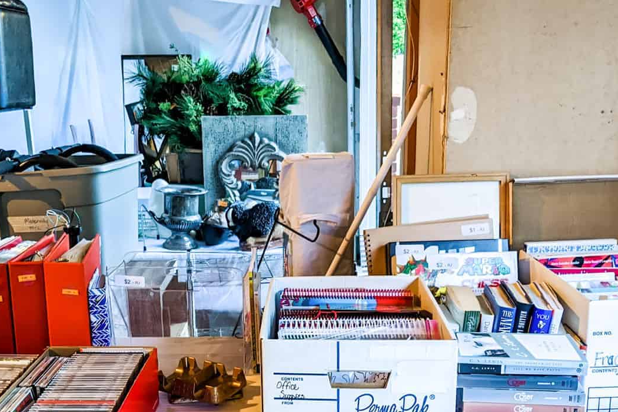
Report the point-to-point distance between the white box of books at (358, 398) and the spiral notebook at (353, 315). Give it in meters. Just the number.
Answer: 0.2
Give an estimate of the overall length of the spiral notebook at (353, 315). Give it in meters. Just the number.
Answer: 0.3
Give me the depth of the spiral notebook at (353, 315). Give it in meters. Just the number.
Answer: 1.7
